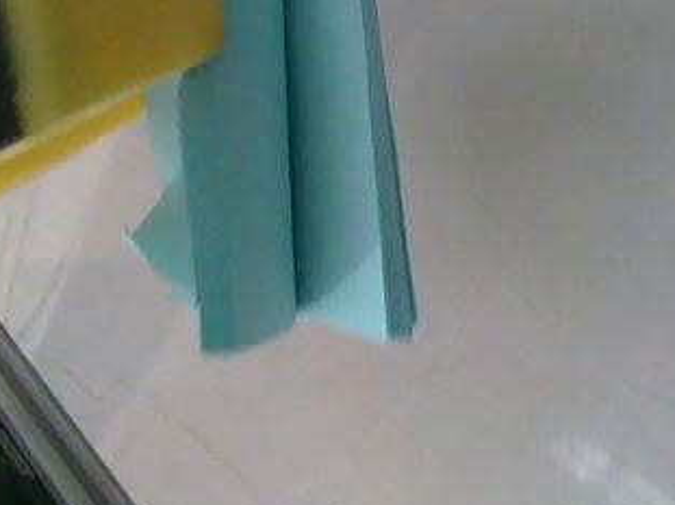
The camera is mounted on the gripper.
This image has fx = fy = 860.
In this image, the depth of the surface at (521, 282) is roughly 21 centimetres.
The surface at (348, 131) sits 13 centimetres from the camera.
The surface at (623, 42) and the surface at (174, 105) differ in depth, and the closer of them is the surface at (174, 105).
